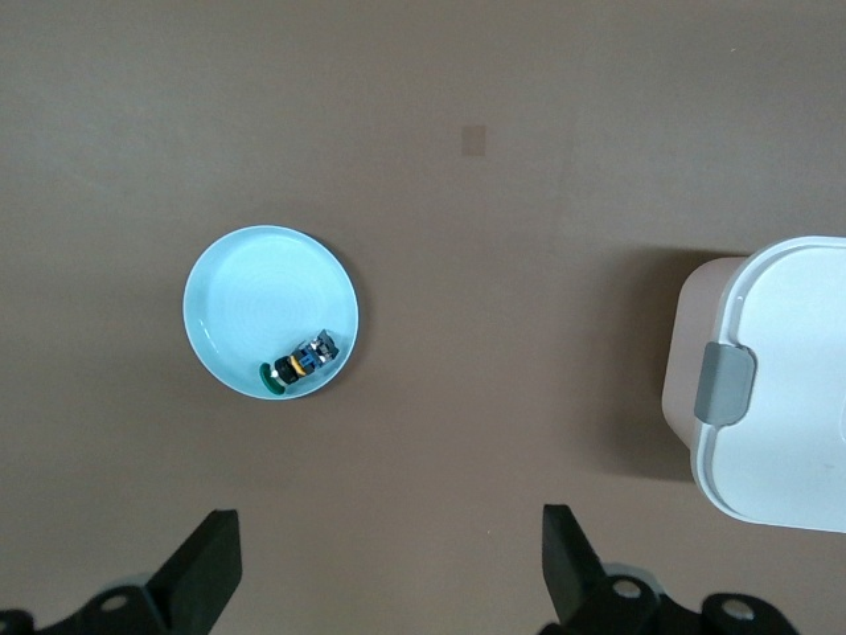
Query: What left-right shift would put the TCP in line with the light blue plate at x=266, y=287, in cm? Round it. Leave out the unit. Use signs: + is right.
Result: -16
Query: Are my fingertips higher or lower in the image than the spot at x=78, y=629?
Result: higher
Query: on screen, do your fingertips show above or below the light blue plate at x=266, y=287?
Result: below
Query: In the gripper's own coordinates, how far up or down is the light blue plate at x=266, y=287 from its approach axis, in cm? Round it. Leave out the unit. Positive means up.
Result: 7
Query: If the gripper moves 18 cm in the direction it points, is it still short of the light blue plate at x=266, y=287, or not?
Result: yep
